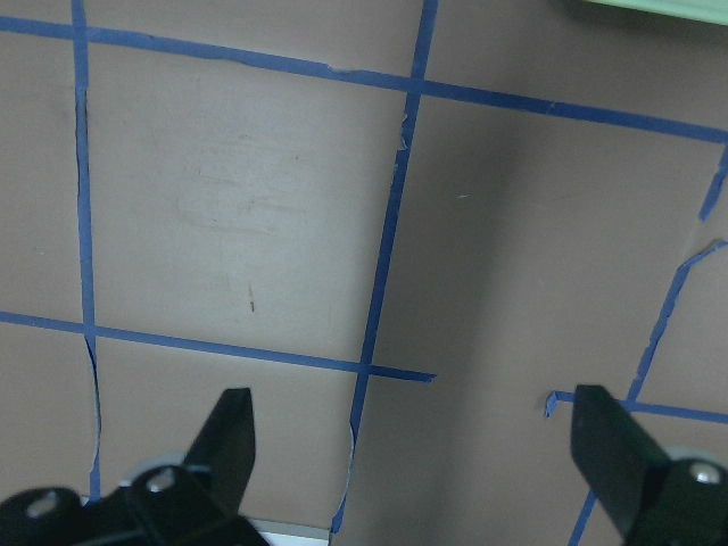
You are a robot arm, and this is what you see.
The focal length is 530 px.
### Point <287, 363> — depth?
Around 46.6 cm.

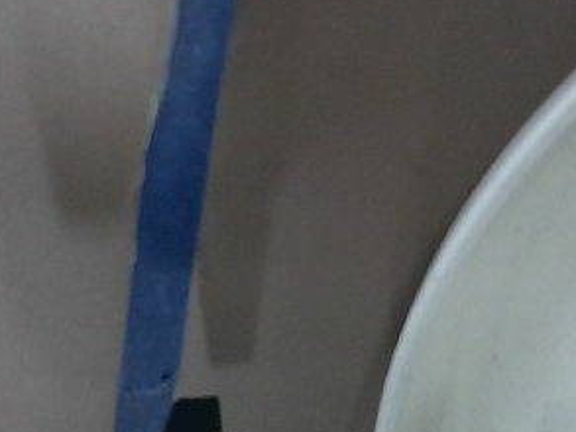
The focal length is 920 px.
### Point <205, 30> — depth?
Around 14.1 cm.

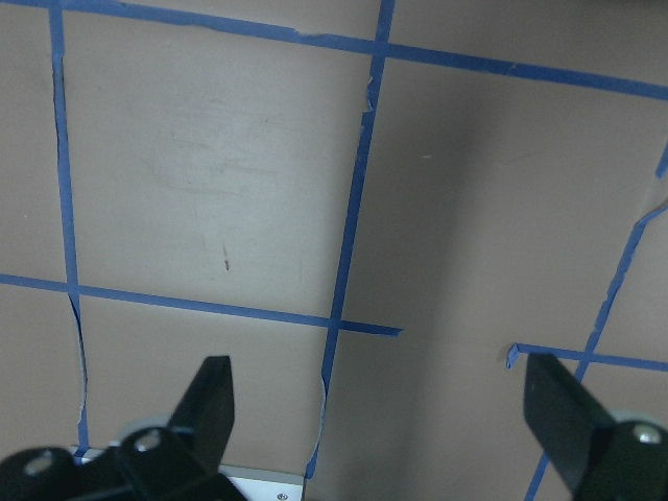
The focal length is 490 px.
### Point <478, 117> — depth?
Around 37.9 cm.

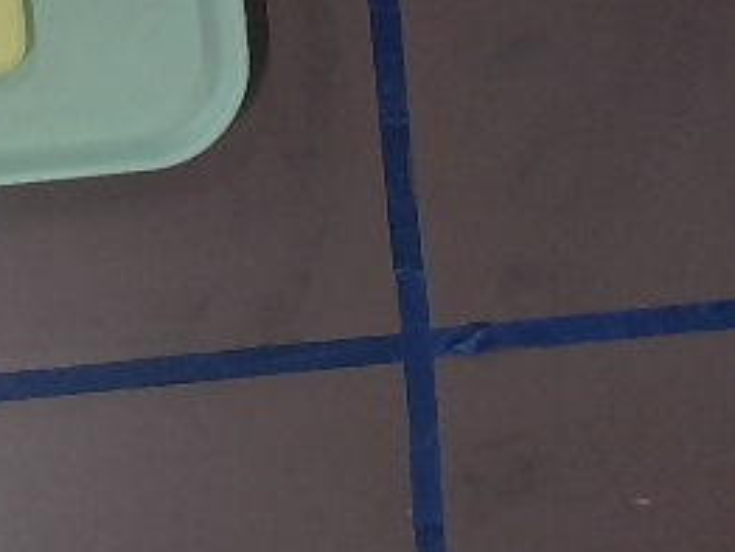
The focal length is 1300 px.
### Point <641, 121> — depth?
Around 43.9 cm.

